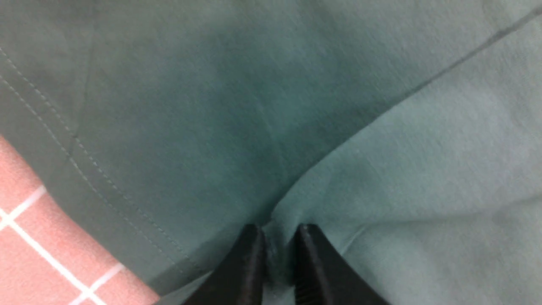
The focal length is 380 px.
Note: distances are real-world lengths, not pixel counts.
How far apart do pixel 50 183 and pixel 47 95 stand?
3.0 centimetres

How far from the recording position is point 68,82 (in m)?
0.120

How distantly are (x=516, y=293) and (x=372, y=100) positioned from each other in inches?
3.43

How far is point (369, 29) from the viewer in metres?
0.108

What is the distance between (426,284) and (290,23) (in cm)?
9.8

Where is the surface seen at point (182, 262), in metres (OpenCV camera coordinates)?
(-0.032, 0.038, 0.136)

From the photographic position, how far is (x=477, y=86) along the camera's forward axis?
0.364ft

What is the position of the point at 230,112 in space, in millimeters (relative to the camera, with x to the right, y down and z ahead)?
(-13, -14, 119)

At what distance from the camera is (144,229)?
0.437ft

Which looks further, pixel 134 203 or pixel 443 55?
pixel 134 203

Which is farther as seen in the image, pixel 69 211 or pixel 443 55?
pixel 69 211

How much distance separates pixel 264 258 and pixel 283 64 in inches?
2.21

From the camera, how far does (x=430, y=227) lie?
0.128m

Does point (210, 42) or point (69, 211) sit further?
point (69, 211)

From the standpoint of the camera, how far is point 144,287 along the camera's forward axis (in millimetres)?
145

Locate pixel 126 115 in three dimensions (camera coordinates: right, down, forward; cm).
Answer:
(-4.7, -1.3, 12.2)

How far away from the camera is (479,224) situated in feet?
0.415

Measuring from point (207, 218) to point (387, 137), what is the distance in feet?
0.213

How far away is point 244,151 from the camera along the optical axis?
0.401 feet

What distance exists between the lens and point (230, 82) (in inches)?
4.57

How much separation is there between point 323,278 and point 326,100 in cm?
5.4
